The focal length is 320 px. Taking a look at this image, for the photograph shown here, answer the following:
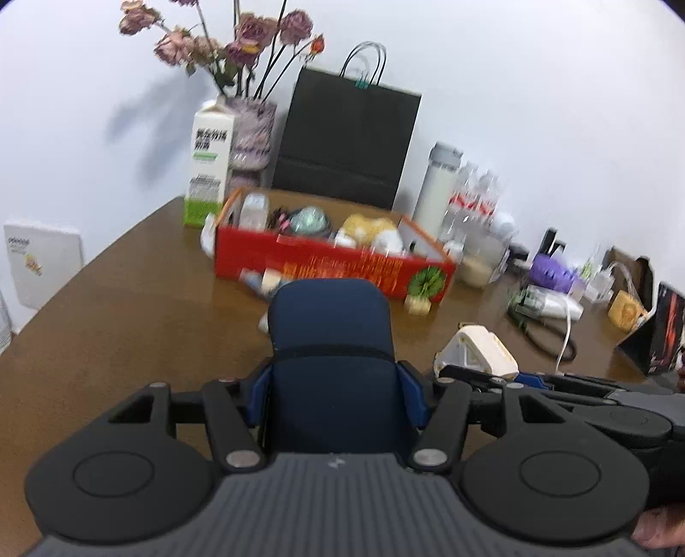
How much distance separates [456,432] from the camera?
69mm

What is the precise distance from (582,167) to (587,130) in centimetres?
12.6

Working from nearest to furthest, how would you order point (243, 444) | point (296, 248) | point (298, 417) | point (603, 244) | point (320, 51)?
1. point (243, 444)
2. point (298, 417)
3. point (296, 248)
4. point (320, 51)
5. point (603, 244)

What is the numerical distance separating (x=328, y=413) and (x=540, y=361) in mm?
395

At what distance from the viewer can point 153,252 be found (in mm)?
401

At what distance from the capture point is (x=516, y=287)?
63.3 cm

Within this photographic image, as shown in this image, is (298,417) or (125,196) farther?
(125,196)

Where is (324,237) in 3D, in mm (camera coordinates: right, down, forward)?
(-25, -85, 538)

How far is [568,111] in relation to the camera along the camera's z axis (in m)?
0.651

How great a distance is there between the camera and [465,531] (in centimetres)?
3.8

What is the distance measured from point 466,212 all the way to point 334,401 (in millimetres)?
731

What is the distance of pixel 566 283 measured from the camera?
0.621 metres

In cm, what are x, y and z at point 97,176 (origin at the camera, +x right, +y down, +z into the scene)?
(-64.6, -29.5, 63.8)

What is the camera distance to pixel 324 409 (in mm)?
117

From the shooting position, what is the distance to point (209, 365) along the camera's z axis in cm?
25.4

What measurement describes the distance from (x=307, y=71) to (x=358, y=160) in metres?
0.212

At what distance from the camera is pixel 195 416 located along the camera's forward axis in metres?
0.088

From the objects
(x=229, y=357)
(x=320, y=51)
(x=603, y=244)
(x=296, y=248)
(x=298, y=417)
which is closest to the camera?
(x=298, y=417)

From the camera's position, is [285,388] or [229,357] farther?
[229,357]

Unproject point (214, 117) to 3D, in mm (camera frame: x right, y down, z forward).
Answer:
(-199, -271, 433)

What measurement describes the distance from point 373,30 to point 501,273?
24.87 inches

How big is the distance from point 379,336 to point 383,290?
29.0 centimetres
